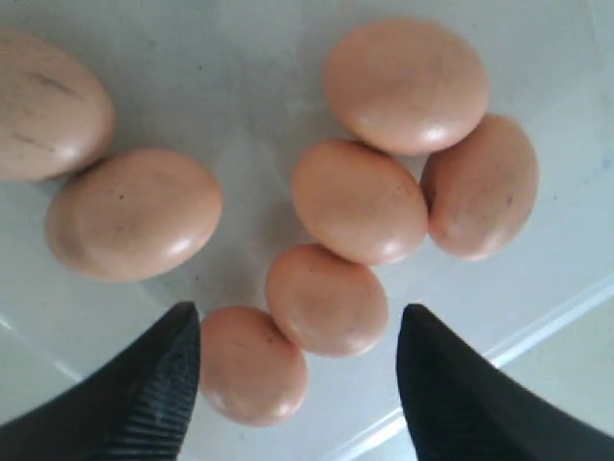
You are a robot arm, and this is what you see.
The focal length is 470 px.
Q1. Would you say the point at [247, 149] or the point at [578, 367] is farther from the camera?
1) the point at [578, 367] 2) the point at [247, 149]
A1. 1)

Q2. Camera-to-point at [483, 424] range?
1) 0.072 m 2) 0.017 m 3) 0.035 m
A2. 1)

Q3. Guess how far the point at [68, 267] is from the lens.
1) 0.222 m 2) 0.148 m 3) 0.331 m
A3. 2)

